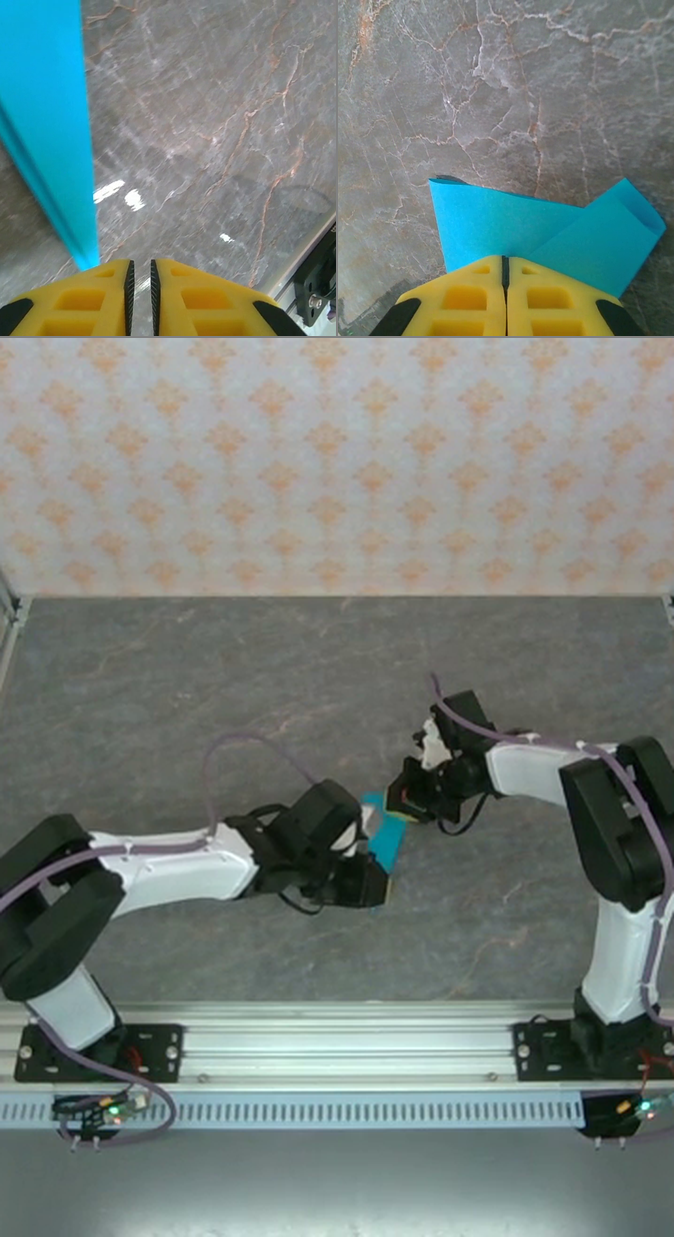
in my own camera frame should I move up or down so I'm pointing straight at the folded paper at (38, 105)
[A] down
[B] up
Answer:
[B] up
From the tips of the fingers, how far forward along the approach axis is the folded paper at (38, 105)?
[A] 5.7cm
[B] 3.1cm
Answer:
[B] 3.1cm
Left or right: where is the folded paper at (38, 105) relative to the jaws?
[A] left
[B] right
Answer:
[A] left
